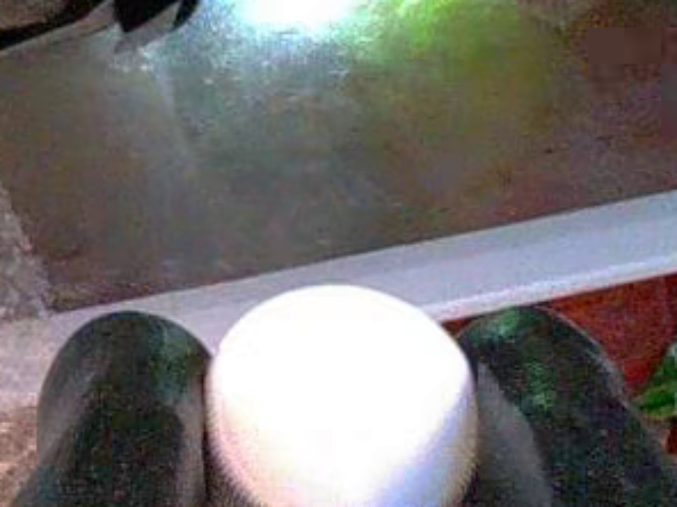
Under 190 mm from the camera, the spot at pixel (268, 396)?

Yes.

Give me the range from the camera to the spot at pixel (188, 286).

336 mm.

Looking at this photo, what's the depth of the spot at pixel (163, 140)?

396 mm.

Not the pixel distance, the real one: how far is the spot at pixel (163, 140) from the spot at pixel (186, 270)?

80 mm.

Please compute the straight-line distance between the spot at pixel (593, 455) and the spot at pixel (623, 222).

293 mm.

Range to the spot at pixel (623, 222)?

352 mm.

